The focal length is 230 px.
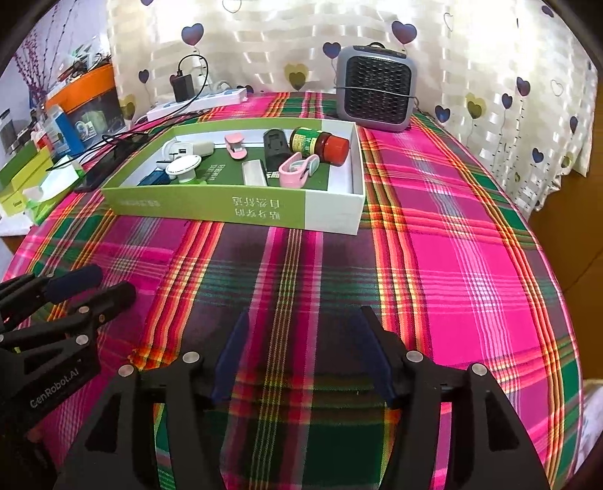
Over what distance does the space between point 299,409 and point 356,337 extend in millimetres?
49

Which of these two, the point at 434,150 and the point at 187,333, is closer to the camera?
the point at 187,333

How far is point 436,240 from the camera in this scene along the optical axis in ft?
0.534

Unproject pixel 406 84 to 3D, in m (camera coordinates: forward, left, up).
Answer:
(0.248, -0.149, 0.228)

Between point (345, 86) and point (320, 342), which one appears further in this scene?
point (345, 86)

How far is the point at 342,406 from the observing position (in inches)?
3.61

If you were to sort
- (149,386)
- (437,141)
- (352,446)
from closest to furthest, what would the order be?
(149,386), (352,446), (437,141)

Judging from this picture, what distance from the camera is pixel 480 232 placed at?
17.0 centimetres

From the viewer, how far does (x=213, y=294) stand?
0.438 feet

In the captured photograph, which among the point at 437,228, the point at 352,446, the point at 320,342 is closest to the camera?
the point at 352,446

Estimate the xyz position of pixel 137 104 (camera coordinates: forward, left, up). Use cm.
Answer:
(43.6, 45.0, 39.3)

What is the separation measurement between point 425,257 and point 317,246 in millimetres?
79

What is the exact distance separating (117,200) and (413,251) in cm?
26.3

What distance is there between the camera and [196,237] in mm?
166

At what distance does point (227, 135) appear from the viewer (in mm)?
237

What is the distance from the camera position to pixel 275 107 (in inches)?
15.60

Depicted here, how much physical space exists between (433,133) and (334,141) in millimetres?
270

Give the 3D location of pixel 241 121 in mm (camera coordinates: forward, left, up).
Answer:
(246, 71, 149)

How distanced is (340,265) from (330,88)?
20.92 inches

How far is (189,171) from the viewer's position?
17.8 cm

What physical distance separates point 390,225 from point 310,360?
0.118 meters

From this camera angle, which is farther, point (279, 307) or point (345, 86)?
point (345, 86)

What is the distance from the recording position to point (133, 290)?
0.412ft
